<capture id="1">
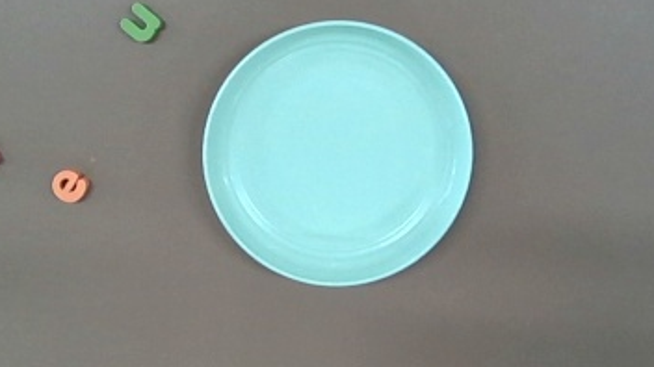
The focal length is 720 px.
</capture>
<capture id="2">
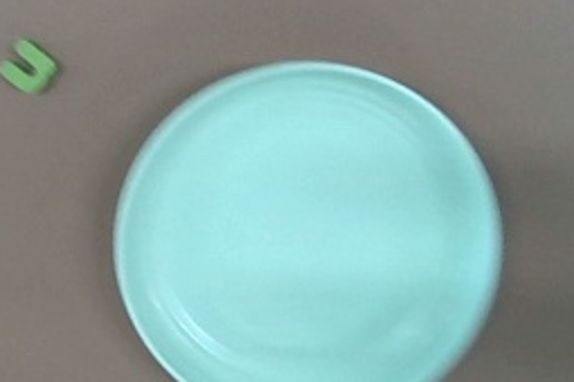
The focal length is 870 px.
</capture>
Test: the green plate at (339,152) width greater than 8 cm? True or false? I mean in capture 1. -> true
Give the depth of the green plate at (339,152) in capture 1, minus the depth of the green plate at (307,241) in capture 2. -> 7.5 cm
